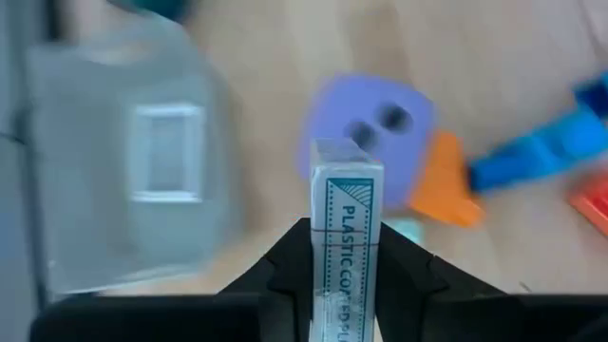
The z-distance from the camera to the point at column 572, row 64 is 25 centimeters.
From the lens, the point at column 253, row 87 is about 30 centimeters away.
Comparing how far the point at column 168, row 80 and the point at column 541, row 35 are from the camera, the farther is the point at column 168, row 80.
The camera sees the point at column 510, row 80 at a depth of 26 centimeters.
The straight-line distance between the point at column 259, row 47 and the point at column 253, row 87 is 4 centimeters.
